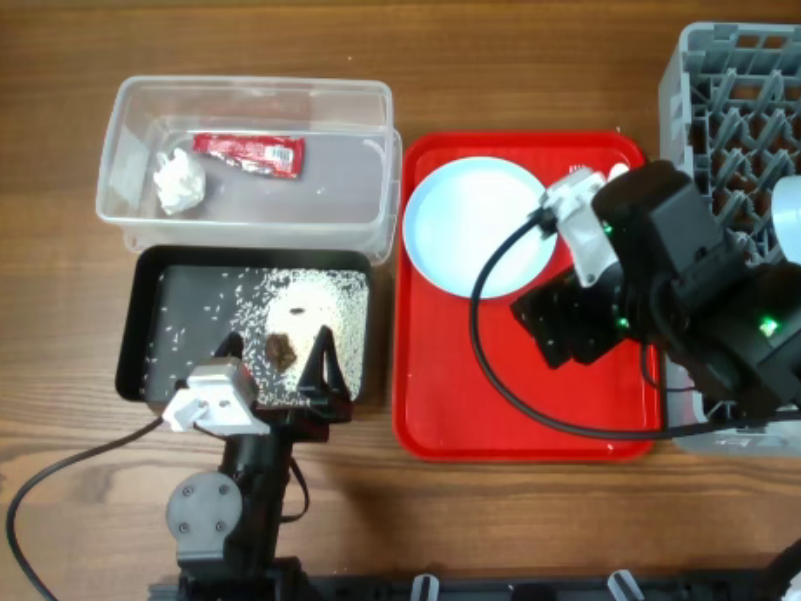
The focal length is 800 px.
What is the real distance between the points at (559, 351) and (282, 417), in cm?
24.5
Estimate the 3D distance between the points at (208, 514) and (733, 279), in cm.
40.9
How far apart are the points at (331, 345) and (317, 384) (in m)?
0.065
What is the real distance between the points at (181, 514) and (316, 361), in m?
0.171
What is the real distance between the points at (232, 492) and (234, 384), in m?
0.188
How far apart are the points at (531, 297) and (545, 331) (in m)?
0.030
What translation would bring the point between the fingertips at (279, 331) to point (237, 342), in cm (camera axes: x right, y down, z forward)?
-4.4, 1.0, 1.5
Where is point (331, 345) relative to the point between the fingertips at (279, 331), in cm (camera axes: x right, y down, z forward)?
5.3, 1.3, -1.6
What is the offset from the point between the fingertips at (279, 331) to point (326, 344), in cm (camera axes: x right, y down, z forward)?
5.0, 1.1, -2.6
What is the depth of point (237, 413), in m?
0.687
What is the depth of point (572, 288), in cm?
58.3
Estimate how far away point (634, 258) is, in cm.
49.7
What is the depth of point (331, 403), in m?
0.693
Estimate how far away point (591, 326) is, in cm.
59.5
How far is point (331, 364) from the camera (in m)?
0.732
